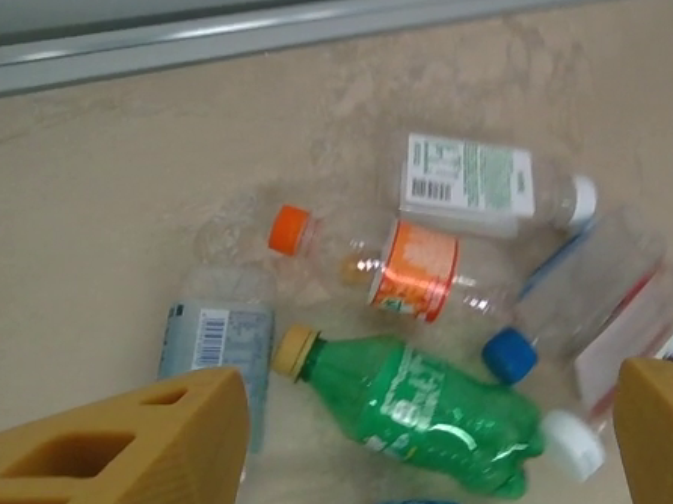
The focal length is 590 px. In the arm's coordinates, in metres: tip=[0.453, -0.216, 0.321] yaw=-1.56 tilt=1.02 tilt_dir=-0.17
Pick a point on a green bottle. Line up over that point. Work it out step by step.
Green bottle: pixel (429, 396)
Going straight down, the gripper lands at: (279, 485)
Error right in the picture ≈ 0.069 m
Error up in the picture ≈ 0.042 m
Picture right, in the arm's axes = (cos(yaw), sin(yaw)) = (cos(-1.56), sin(-1.56)) = (0.011, -1.000)
Picture up, in the arm's axes = (-sin(yaw), cos(yaw)) = (1.000, 0.011)
Move = error right * picture right + error up * picture up = 0.069 * (0.011, -1.000) + 0.042 * (1.000, 0.011) = (0.043, -0.069) m
Goal = tip + move = (0.453, -0.216) + (0.043, -0.069) = (0.496, -0.285) m
Length of the move = sqrt(0.043^2 + (-0.069)^2) = 0.081 m
Lined up to begin with (within 0.02 m)? 0.081 >= 0.02, so no
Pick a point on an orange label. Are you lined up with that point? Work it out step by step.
Orange label: pixel (415, 270)
Going straight down, the gripper lands at: (279, 485)
Error right in the picture ≈ 0.061 m
Error up in the picture ≈ 0.113 m
Picture right, in the arm's axes = (cos(yaw), sin(yaw)) = (cos(-1.56), sin(-1.56)) = (0.011, -1.000)
Picture up, in the arm's axes = (-sin(yaw), cos(yaw)) = (1.000, 0.011)
Move = error right * picture right + error up * picture up = 0.061 * (0.011, -1.000) + 0.113 * (1.000, 0.011) = (0.114, -0.060) m
Goal = tip + move = (0.453, -0.216) + (0.114, -0.060) = (0.567, -0.276) m
Length of the move = sqrt(0.114^2 + (-0.060)^2) = 0.129 m
Lined up (within 0.02 m)? 0.129 >= 0.02, so no
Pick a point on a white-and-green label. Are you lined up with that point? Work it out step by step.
White-and-green label: pixel (473, 186)
Going straight down, the gripper lands at: (279, 485)
Error right in the picture ≈ 0.105 m
Error up in the picture ≈ 0.187 m
Picture right, in the arm's axes = (cos(yaw), sin(yaw)) = (cos(-1.56), sin(-1.56)) = (0.011, -1.000)
Picture up, in the arm's axes = (-sin(yaw), cos(yaw)) = (1.000, 0.011)
Move = error right * picture right + error up * picture up = 0.105 * (0.011, -1.000) + 0.187 * (1.000, 0.011) = (0.188, -0.103) m
Goal = tip + move = (0.453, -0.216) + (0.188, -0.103) = (0.641, -0.319) m
Length of the move = sqrt(0.188^2 + (-0.103)^2) = 0.214 m
Lined up (within 0.02 m)? 0.214 >= 0.02, so no
